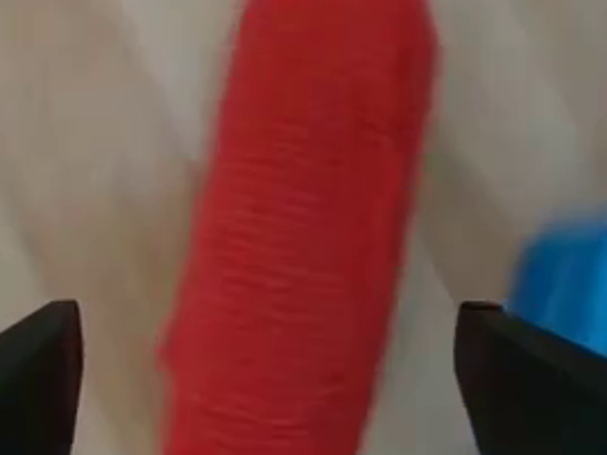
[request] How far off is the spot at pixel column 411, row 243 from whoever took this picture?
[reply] 0.184 meters
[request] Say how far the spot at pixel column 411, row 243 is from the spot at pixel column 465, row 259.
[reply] 0.014 meters
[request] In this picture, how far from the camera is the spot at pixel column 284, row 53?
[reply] 0.145 meters
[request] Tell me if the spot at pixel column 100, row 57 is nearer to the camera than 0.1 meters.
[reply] No
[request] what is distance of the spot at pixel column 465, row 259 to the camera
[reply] 0.187 meters
